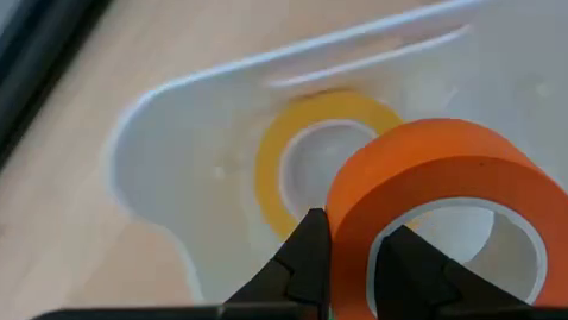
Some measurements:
Question: Not the pixel distance, the real one: how far is the point at (472, 195) from the point at (67, 67)? (in cm) Round it.
Answer: 17

Question: The point at (472, 195) closer than the point at (282, 22)?
Answer: yes

Question: Quick check: how far is the point at (327, 177) from the point at (32, 244)? (in cm) Round it.
Answer: 15

Question: Does the point at (67, 67) lie farther from the camera than the point at (554, 105)?
Answer: yes

